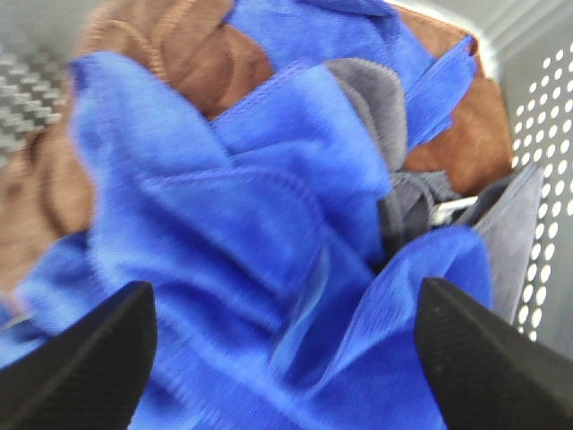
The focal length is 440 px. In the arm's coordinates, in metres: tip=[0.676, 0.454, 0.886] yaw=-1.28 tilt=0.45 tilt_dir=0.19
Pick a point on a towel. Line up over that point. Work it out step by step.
Towel: pixel (268, 225)
Spot straight below the gripper: (274, 287)
Offset right in the picture ≈ -0.003 m
Offset up in the picture ≈ 0.024 m
Picture right, in the arm's axes = (cos(yaw), sin(yaw)) = (cos(-1.28), sin(-1.28)) = (0.287, -0.958)
Picture up, in the arm's axes = (-sin(yaw), cos(yaw)) = (0.958, 0.287)
Move = offset right × picture right + offset up × picture up = -0.003 × (0.287, -0.958) + 0.024 × (0.958, 0.287) = (0.022, 0.010) m
Goal = tip + move = (0.676, 0.454) + (0.022, 0.010) = (0.698, 0.464) m
Length of the move = √(0.022² + 0.010²) = 0.024 m
Lined up to begin with (within 0.02 m)? 0.024 ≥ 0.02, so no
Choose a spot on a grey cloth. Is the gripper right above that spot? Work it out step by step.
Grey cloth: pixel (380, 98)
Spot straight below the gripper: (274, 287)
Offset right in the picture ≈ 0.060 m
Offset up in the picture ≈ 0.096 m
Picture right, in the arm's axes = (cos(yaw), sin(yaw)) = (cos(-1.28), sin(-1.28)) = (0.287, -0.958)
Picture up, in the arm's axes = (-sin(yaw), cos(yaw)) = (0.958, 0.287)
Move = offset right × picture right + offset up × picture up = 0.060 × (0.287, -0.958) + 0.096 × (0.958, 0.287) = (0.109, -0.030) m
Goal = tip + move = (0.676, 0.454) + (0.109, -0.030) = (0.785, 0.424) m
Length of the move = √(0.109² + (-0.030)²) = 0.113 m
Lined up (within 0.02 m)? 0.113 ≥ 0.02, so no
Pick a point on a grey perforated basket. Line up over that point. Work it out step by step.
Grey perforated basket: pixel (546, 135)
Spot straight below the gripper: (274, 287)
Offset right in the picture ≈ 0.140 m
Offset up in the picture ≈ 0.073 m
Picture right, in the arm's axes = (cos(yaw), sin(yaw)) = (cos(-1.28), sin(-1.28)) = (0.287, -0.958)
Picture up, in the arm's axes = (-sin(yaw), cos(yaw)) = (0.958, 0.287)
Move = offset right × picture right + offset up × picture up = 0.140 × (0.287, -0.958) + 0.073 × (0.958, 0.287) = (0.110, -0.113) m
Goal = tip + move = (0.676, 0.454) + (0.110, -0.113) = (0.786, 0.341) m
Length of the move = √(0.110² + (-0.113)²) = 0.158 m
Lined up to begin with (within 0.02 m)? 0.158 ≥ 0.02, so no
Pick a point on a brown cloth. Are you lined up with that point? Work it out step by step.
Brown cloth: pixel (180, 45)
Spot straight below the gripper: (274, 287)
Offset right in the picture ≈ -0.049 m
Offset up in the picture ≈ 0.118 m
Picture right, in the arm's axes = (cos(yaw), sin(yaw)) = (cos(-1.28), sin(-1.28)) = (0.287, -0.958)
Picture up, in the arm's axes = (-sin(yaw), cos(yaw)) = (0.958, 0.287)
Move = offset right × picture right + offset up × picture up = -0.049 × (0.287, -0.958) + 0.118 × (0.958, 0.287) = (0.099, 0.081) m
Goal = tip + move = (0.676, 0.454) + (0.099, 0.081) = (0.775, 0.535) m
Length of the move = √(0.099² + 0.081²) = 0.128 m
Lined up (within 0.02 m)? 0.128 ≥ 0.02, so no
